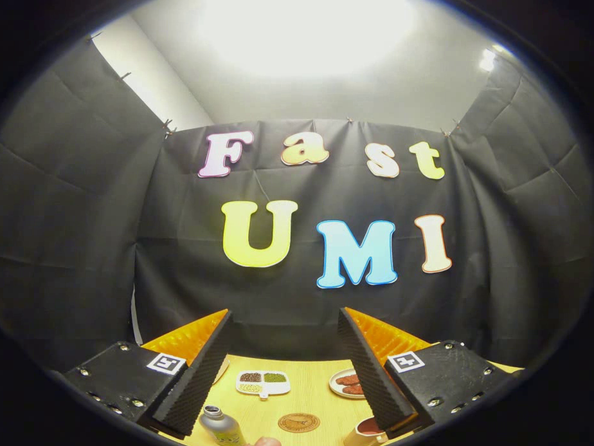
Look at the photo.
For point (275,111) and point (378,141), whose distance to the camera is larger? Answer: Point (275,111).
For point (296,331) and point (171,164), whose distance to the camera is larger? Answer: Point (171,164).
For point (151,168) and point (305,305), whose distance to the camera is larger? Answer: Point (151,168).
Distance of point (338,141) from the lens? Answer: 1.007 m.
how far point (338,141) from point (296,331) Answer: 1.016 m.
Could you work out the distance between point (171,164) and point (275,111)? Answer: 1.682 m.
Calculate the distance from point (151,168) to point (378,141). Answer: 1.258 m.
